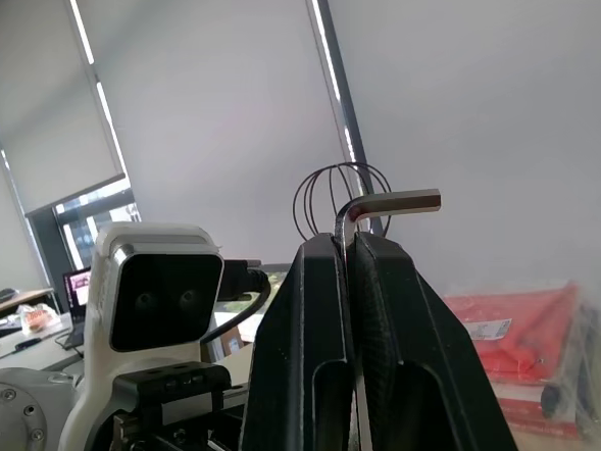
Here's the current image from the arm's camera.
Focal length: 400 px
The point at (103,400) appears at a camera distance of 5.9 in.
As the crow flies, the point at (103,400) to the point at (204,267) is 2.4 in.
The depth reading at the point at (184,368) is 6.1 in.
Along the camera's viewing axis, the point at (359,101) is 35.1 in out.
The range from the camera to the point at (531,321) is 16.9 in.
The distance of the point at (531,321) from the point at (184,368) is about 15.8 in.
